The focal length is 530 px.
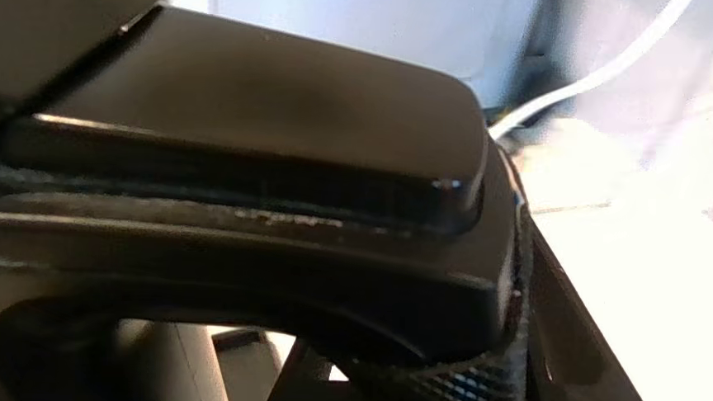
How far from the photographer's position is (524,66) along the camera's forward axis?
21.83 inches

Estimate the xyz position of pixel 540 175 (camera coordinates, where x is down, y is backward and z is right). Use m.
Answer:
(-0.026, -0.549, 0.193)

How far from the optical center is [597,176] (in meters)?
0.524

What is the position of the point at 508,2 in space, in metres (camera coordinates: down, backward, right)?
(-0.181, -0.488, 0.140)

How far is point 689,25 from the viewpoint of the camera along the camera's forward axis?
17.04 inches

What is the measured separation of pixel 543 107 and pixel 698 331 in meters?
0.271

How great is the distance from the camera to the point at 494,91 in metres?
0.558

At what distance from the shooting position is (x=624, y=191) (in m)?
0.500

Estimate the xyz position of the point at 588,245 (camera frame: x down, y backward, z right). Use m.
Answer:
(0.041, -0.471, 0.212)

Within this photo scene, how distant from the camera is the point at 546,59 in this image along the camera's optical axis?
55.6 centimetres

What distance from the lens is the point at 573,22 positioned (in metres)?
0.529

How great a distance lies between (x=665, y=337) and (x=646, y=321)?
1.9 cm

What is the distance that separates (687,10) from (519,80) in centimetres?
17.0

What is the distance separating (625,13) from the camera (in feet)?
1.573

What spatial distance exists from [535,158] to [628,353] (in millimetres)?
252

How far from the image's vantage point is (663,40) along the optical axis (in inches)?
17.82

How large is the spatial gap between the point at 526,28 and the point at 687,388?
35.1 centimetres

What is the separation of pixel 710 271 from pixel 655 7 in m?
0.235
